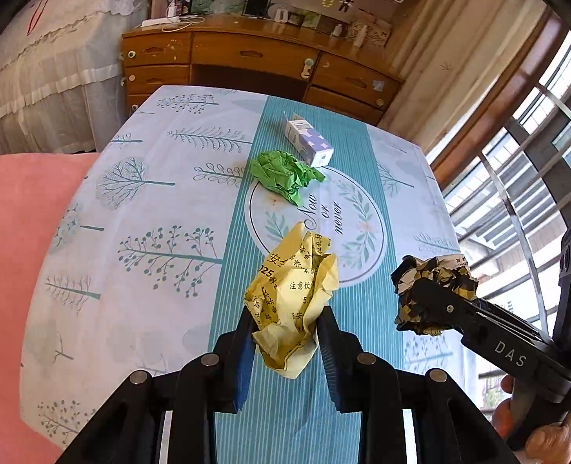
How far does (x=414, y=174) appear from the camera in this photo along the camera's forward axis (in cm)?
45.0

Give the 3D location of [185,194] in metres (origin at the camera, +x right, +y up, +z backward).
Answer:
(-0.128, 0.050, -0.290)

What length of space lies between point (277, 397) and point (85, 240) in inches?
11.34

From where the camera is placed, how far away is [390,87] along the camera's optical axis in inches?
30.27

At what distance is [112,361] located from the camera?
0.553 feet

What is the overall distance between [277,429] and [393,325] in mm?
184

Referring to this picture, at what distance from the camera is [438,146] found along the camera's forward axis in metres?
0.606

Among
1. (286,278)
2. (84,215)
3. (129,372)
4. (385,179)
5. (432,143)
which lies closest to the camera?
(286,278)

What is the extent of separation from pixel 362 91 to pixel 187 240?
89.8 cm

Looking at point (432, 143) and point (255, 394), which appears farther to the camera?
point (432, 143)

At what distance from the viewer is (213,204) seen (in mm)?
292

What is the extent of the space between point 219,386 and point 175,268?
20.2 centimetres

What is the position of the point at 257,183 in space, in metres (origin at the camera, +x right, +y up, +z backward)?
(-0.038, 0.067, -0.326)

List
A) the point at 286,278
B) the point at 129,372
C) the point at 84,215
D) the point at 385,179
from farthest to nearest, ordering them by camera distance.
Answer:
the point at 385,179, the point at 84,215, the point at 129,372, the point at 286,278

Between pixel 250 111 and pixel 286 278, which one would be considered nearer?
pixel 286 278

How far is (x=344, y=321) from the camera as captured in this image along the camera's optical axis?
0.253 meters

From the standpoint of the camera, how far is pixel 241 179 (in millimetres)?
324

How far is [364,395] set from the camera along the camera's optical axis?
59mm

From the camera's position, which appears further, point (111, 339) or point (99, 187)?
point (99, 187)

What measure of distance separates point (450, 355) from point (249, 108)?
54.7 centimetres

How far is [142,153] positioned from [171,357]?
0.292 metres

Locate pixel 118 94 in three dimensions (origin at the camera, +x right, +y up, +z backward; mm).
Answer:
(-818, 711, -840)

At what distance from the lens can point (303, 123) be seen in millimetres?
373
